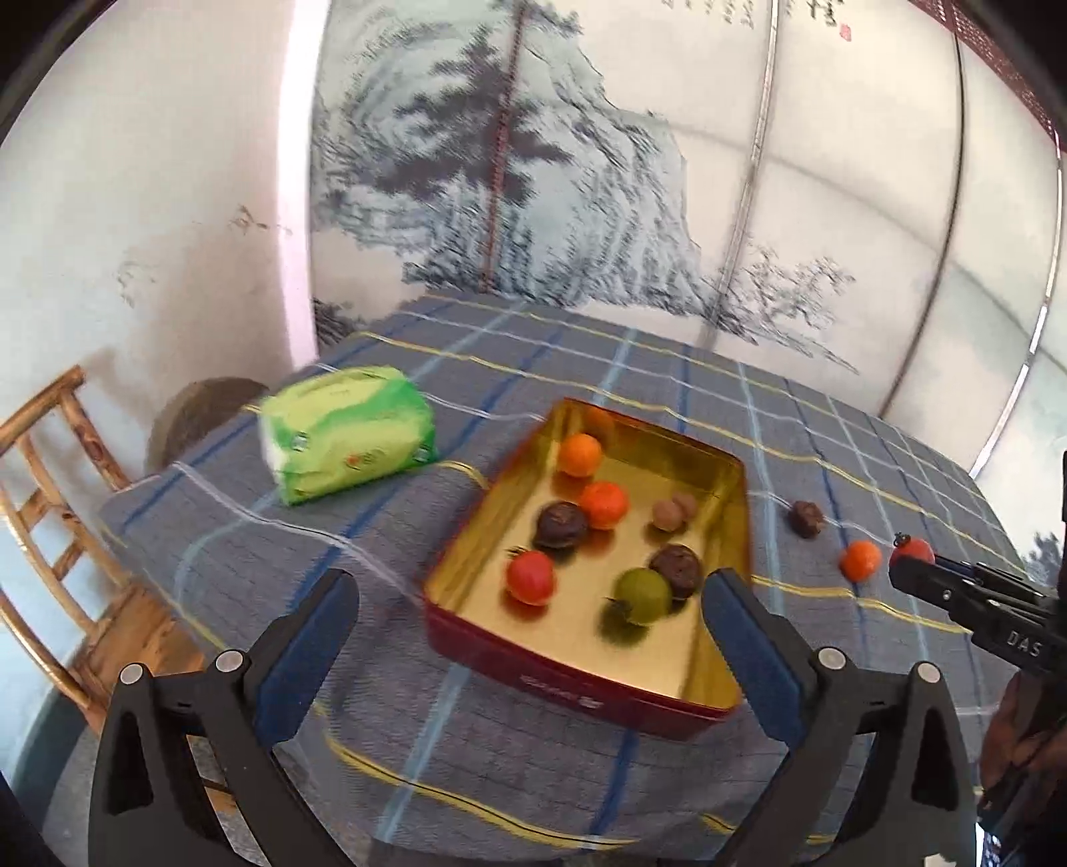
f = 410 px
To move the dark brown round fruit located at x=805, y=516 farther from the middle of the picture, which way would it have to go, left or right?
right
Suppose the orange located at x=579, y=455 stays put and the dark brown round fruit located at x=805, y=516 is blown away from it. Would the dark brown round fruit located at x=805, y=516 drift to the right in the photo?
yes
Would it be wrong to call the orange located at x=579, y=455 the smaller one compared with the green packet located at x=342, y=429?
no
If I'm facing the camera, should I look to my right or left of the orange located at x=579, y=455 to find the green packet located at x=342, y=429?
right
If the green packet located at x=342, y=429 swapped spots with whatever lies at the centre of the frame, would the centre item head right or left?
left
